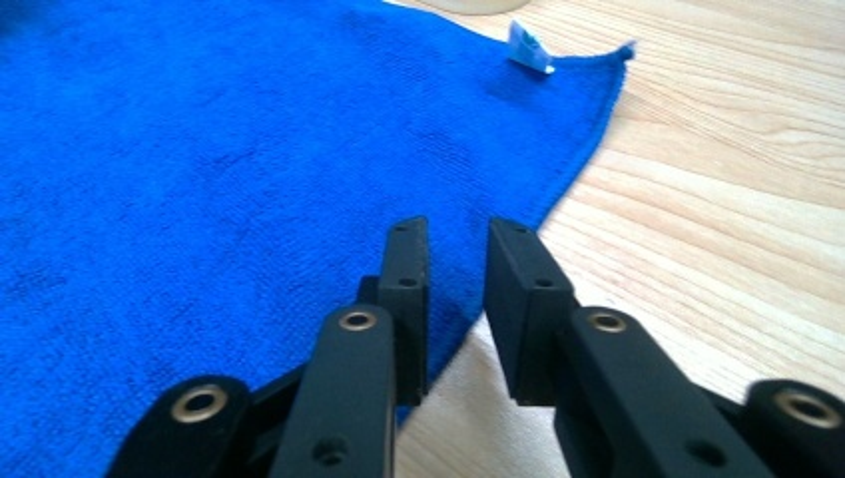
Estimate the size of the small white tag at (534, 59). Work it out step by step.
Physical size ≈ 2.4 cm
Edges: (508, 34), (549, 74)
Size in pixels = √((549 - 508)² + (74 - 34)²) = 57 px
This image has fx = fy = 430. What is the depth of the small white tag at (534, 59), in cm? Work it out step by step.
Distance = focal length × physical size / size in pixels = 430 × 2.4 / 57 = 18.1 cm
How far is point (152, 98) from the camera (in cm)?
17.7
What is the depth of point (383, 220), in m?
0.13
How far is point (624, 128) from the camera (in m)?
0.17
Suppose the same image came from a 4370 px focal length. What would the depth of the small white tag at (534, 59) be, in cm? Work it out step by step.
Distance = focal length × physical size / size in pixels = 4370 × 2.4 / 57 = 184.0 cm
